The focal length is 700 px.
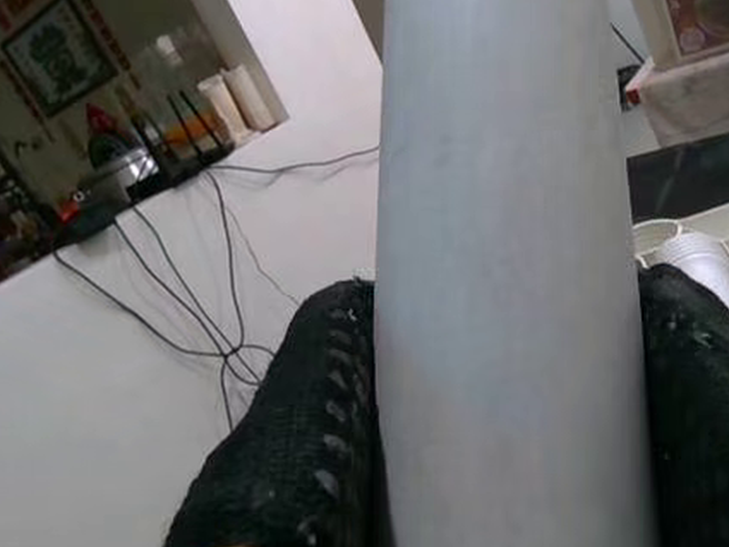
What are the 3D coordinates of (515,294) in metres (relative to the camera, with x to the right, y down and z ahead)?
(0.016, 0.002, 0.072)

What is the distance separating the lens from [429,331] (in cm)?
7.4

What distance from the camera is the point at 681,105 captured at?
1000 mm

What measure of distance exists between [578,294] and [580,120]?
0.066 ft

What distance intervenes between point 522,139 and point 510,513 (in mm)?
39

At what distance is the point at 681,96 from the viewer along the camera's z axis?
39.15 inches

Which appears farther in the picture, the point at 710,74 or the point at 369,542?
the point at 710,74

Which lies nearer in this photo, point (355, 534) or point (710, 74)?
point (355, 534)

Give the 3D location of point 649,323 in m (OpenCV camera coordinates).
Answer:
(0.033, 0.006, 0.078)

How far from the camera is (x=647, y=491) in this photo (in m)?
0.072

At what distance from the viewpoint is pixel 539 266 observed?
72 mm

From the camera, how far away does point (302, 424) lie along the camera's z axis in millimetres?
66

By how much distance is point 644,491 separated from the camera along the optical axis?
2.82 inches

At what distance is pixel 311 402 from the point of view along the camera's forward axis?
69 mm

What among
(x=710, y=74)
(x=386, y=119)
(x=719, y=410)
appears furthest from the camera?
(x=710, y=74)

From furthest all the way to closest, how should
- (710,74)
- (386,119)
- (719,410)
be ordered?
(710,74) → (386,119) → (719,410)

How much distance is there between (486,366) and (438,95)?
0.102 ft

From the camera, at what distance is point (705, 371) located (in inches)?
2.59

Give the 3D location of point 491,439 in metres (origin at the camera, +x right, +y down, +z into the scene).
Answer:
(0.013, 0.017, 0.069)

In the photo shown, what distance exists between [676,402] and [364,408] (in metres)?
0.033
